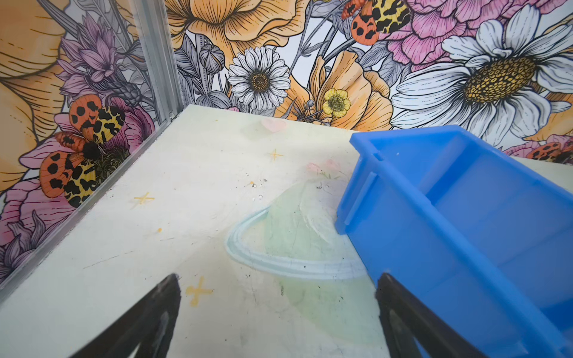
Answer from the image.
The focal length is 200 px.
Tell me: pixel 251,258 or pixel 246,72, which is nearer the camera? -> pixel 251,258
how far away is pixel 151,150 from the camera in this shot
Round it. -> 32 centimeters
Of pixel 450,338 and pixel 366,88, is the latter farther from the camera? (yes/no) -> yes
